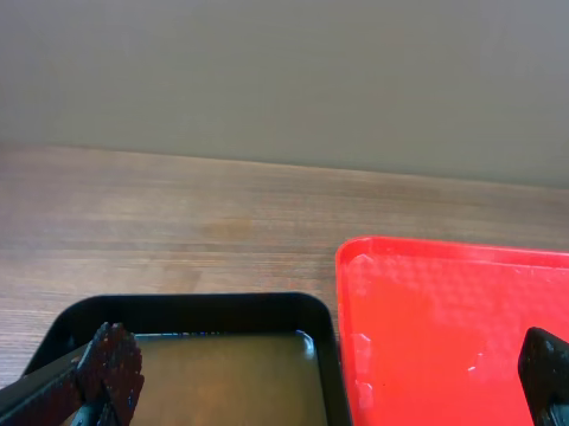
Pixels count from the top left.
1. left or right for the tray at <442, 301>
Right.
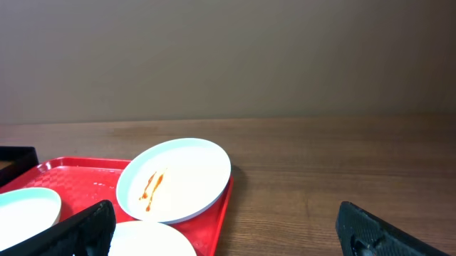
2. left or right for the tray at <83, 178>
Left.
